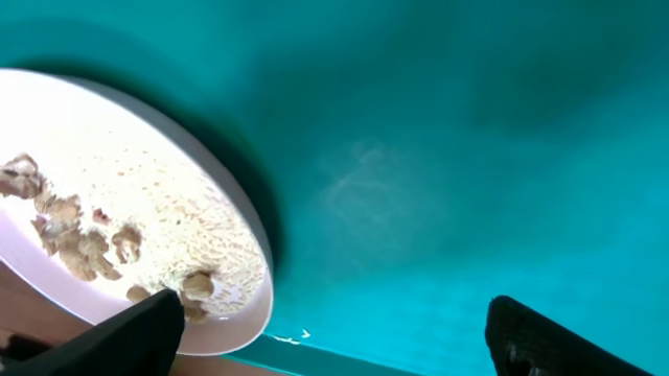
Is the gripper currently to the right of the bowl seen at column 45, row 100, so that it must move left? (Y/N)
Y

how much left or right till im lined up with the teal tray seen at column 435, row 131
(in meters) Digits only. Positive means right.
+0.038

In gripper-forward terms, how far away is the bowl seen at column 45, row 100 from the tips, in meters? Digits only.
0.080

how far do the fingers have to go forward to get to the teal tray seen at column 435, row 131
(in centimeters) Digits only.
5.1

